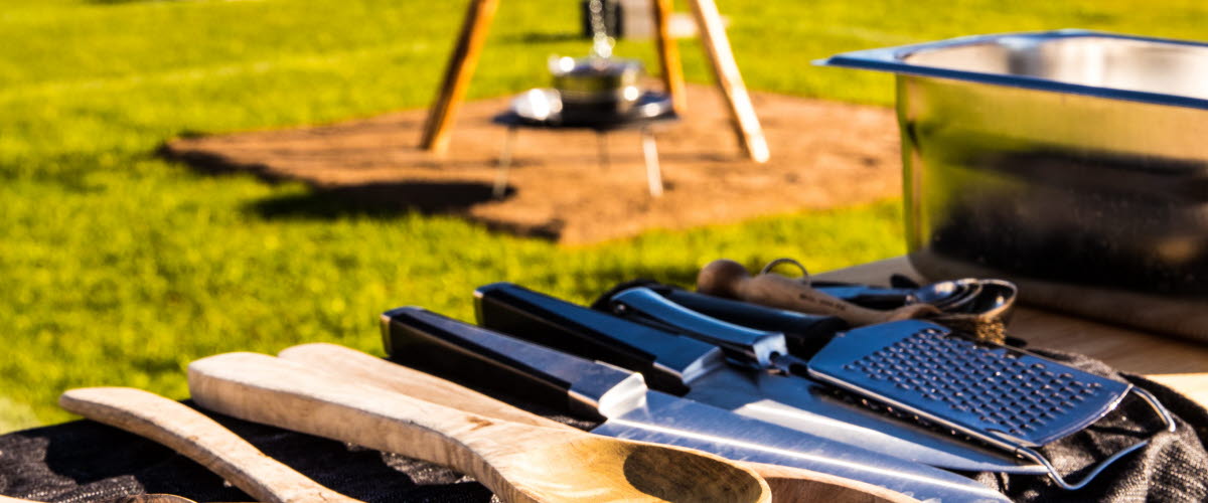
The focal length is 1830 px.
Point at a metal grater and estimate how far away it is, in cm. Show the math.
Position in the image: (973, 388)
Edge pixels: (817, 352), (1173, 429)
Size in pixels = √((1173 - 817)² + (429 - 352)²) = 364 px
Physical size ≈ 16.0 cm
Depth = focal length × physical size / size in pixels = 1830 × 16.0 / 364 = 80.4 cm
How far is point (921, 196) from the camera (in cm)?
95.1
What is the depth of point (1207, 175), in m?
0.856
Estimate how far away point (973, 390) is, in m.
0.804
